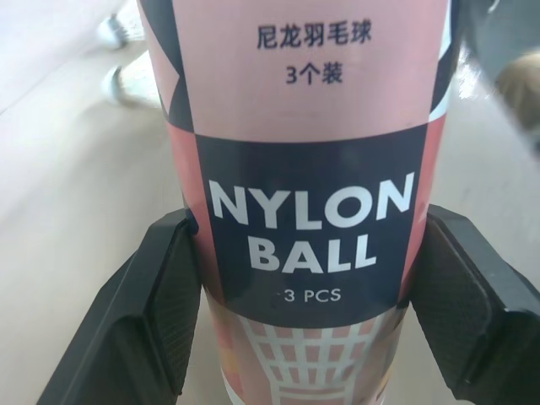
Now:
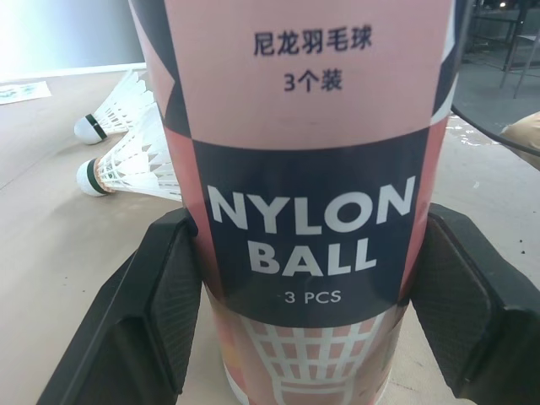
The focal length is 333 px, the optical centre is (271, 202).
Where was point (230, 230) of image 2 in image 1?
on the gripper
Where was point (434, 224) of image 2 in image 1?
on the gripper
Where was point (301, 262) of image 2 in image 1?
moved
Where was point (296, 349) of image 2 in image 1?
moved
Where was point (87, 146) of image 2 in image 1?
[108, 54]
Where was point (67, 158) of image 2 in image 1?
[92, 64]
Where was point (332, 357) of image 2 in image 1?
moved
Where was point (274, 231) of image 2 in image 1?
moved
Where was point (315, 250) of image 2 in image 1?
moved
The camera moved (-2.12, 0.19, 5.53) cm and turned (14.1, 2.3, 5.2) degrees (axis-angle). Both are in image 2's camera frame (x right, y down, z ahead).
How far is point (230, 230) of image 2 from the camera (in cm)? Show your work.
Match in image 1: it moves with the camera, so can't triangulate
Depth by eye ≈ 6.4 cm
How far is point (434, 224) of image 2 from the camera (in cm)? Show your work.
Match in image 1: it moves with the camera, so can't triangulate
Depth by eye ≈ 7.2 cm
